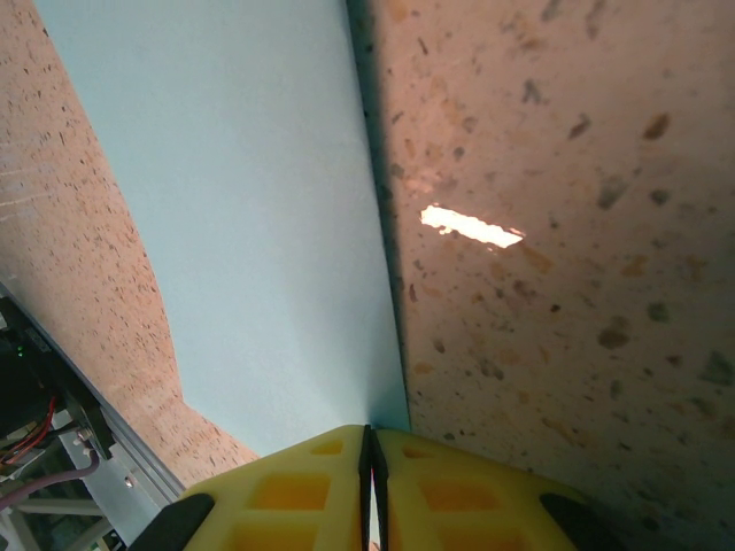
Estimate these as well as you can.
Operator: From the camera's point of view, is the spot at pixel (x=196, y=439) or the spot at pixel (x=394, y=381) farther away?
Robot: The spot at pixel (x=196, y=439)
Operator: Using depth, how far is the spot at pixel (x=63, y=412) from the spot at pixel (x=376, y=358)?
Robot: 42.0 cm
Operator: the spot at pixel (x=376, y=358) or the spot at pixel (x=677, y=199) nearer to camera
Robot: The spot at pixel (x=677, y=199)
Operator: Is the spot at pixel (x=63, y=412) in excess of 90 cm from the lens?
Robot: No
